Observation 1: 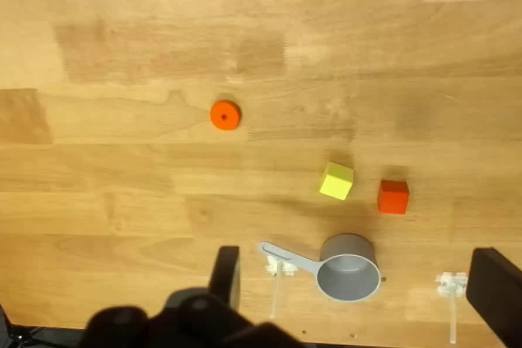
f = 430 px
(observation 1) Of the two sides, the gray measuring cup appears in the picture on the right.
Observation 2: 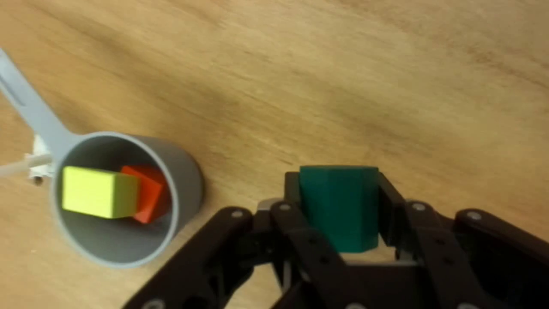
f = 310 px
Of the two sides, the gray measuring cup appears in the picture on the left.
